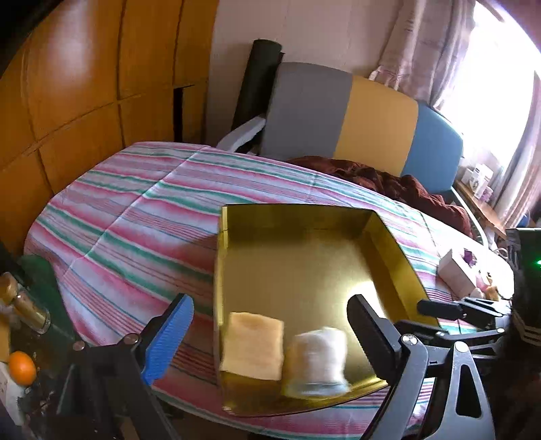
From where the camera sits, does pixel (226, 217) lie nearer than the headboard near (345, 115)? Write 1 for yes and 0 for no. 1
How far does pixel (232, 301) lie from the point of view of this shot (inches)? 9.9
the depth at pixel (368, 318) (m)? 0.087
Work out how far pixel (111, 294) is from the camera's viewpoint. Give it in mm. 218
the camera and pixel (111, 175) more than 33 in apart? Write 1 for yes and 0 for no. 0
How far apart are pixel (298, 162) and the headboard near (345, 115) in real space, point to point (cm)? 39.7
